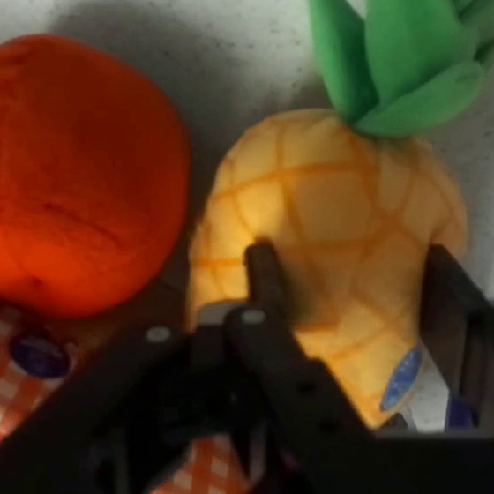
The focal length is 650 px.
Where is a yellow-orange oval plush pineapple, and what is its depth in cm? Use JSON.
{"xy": [329, 192], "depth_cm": 15.8}
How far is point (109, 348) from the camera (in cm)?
11.5
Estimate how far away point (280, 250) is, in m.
0.159
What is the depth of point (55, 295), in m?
0.176
